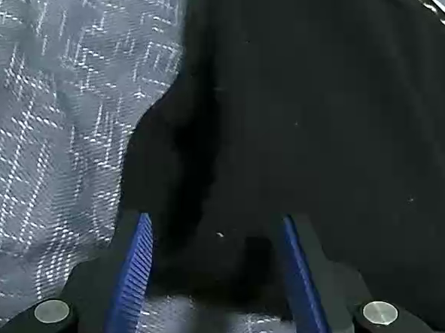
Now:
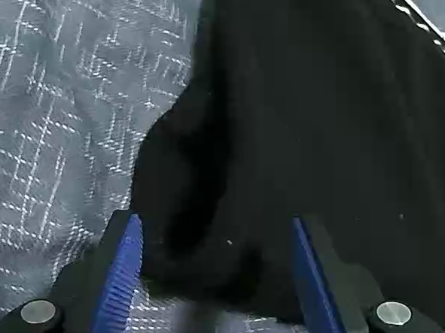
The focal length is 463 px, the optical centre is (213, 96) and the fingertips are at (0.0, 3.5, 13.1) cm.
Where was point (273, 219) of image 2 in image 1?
[270, 213]
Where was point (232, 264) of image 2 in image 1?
[231, 262]
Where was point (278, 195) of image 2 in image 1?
[276, 186]
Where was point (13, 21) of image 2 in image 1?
out of view
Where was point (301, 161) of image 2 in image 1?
[303, 151]
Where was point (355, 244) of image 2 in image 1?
[358, 237]
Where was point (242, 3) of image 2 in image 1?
out of view
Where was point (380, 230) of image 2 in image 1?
[390, 223]
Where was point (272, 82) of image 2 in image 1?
[270, 68]
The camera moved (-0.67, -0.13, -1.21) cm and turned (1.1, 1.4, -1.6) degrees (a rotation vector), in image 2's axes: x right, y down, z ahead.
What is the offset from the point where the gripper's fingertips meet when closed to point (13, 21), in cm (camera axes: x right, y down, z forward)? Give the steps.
In image 1: out of view, so can't triangulate
Depth by eye ≈ 15.7 cm
Right of the camera ≈ -7.3 cm
Down from the camera ≈ -2.8 cm
Offset = (right, down, depth) - fingertips = (-7.3, -2.8, 15.7) - (0.0, 3.5, 13.1) = (-7.3, -6.3, 2.6) cm
Is that point where the fingertips would close? no
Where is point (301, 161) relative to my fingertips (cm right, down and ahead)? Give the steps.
In image 1: (303, 151)
Lens distortion: small
Without the rotation = (303, 151) rotated by (-1.1, -1.4, 1.6) degrees = (290, 162)
Shift in x = 290 - 301 = -11 px
Pixels from centre = 290 - 213 = 77 px
Depth = (focal length · move right - pixels from centre · move ahead) / shift = (463 · (-0.67) - 77 · (-1.21)) / (-11) = (-310.21 - (-93.17)) / (-11) = -217.04 / (-11) = 19.7 cm
Right of the camera = (x - centre x) · depth / focal length = (301 - 213) · 19.7 / 463 = 3.7 cm
Down from the camera = (y - centre y) · depth / focal length = (161 - 96) · 19.7 / 463 = 2.8 cm
Offset = (right, down, depth) - fingertips = (3.7, 2.8, 19.7) - (0.0, 3.5, 13.1) = (3.7, -0.7, 6.6) cm
Is that point where the fingertips would close? no
